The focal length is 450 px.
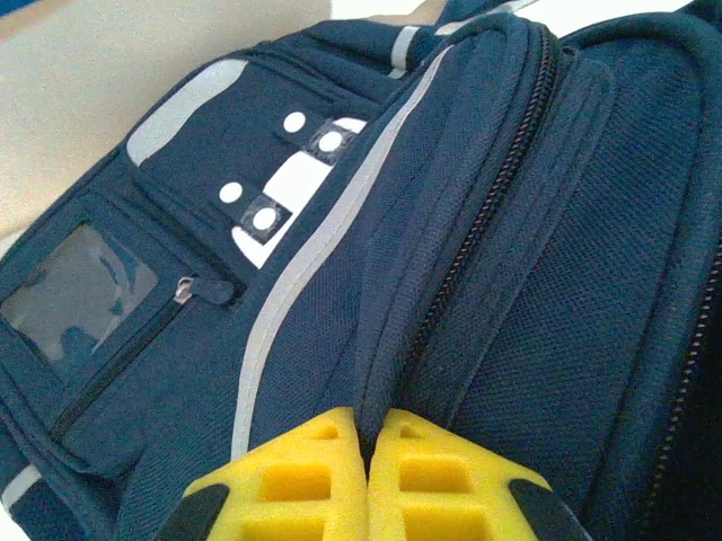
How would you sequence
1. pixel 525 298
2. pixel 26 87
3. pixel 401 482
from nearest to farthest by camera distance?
pixel 401 482 → pixel 525 298 → pixel 26 87

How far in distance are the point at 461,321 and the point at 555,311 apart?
0.77 inches

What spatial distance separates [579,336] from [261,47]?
32.9 centimetres

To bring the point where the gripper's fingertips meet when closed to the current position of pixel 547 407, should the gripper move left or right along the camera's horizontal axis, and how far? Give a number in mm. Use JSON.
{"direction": "right", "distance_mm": 35}

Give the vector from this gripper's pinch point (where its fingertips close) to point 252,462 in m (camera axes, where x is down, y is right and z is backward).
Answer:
(-0.004, -0.019, 0.023)

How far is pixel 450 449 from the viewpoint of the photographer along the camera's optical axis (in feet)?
0.24

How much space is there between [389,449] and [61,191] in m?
0.40

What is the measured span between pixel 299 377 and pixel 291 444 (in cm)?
4.4

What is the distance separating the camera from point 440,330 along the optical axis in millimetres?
92

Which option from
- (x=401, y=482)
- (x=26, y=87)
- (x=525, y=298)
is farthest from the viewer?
(x=26, y=87)

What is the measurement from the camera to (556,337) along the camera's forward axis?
9.0cm

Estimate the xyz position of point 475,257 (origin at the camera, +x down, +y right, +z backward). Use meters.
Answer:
(-0.003, 0.024, -0.093)

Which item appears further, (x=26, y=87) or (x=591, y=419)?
(x=26, y=87)

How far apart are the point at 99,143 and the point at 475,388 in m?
0.37

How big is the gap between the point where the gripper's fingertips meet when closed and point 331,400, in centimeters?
2.2

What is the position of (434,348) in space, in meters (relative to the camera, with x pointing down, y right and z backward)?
(0.016, 0.015, -0.092)

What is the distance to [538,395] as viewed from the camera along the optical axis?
0.286 ft

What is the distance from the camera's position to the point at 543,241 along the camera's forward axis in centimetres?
9.4

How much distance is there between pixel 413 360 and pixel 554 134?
0.06 m

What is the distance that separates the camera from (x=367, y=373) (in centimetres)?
8.5

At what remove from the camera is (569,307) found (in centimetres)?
9.2

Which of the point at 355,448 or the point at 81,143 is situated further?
the point at 81,143

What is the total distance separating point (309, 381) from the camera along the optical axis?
119 mm

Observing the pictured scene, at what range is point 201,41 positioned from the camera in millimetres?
319

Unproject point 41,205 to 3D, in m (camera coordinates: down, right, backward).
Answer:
(-0.054, -0.271, -0.371)

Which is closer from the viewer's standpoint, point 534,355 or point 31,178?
point 534,355

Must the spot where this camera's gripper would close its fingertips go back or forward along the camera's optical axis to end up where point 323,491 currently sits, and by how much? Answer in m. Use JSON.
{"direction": "back", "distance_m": 0.022}
